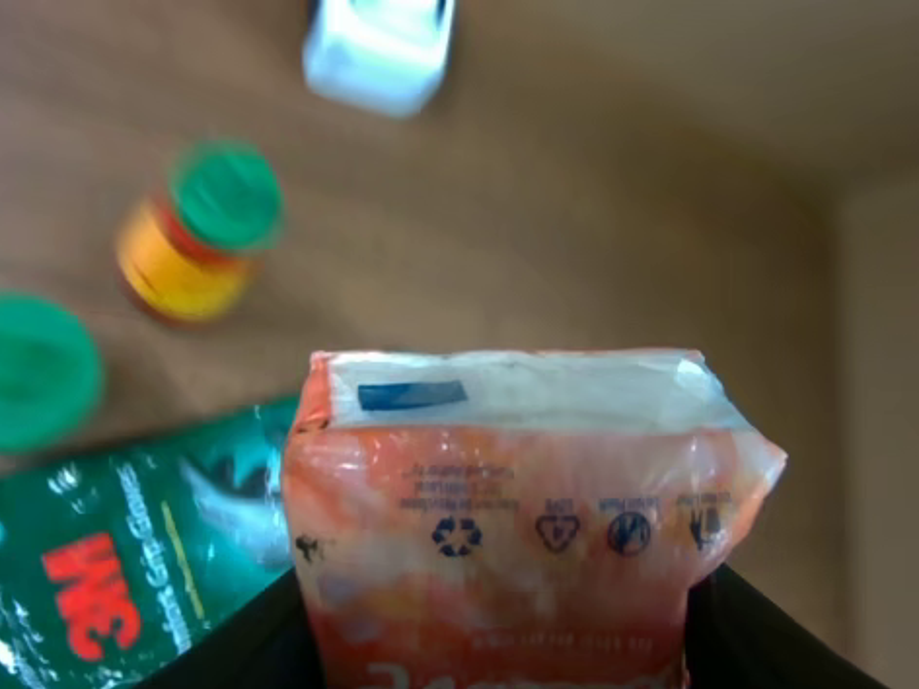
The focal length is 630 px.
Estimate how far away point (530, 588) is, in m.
0.069
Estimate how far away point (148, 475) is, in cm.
33.9
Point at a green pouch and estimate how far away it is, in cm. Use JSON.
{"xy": [74, 565], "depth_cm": 31.2}
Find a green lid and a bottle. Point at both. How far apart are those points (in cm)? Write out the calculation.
Green lid: at (0, 362), depth ≈ 25.4 cm
Bottle: at (195, 236), depth ≈ 25.1 cm
Difference in the image plane ≈ 9.6 cm
Depth difference = 25.4 - 25.1 = 0.3 cm
Straight-line distance = sqrt(difference in the image plane^2 + depth difference^2) = sqrt(9.6^2 + 0.3^2) = 9.6 cm
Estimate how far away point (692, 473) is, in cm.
6.9
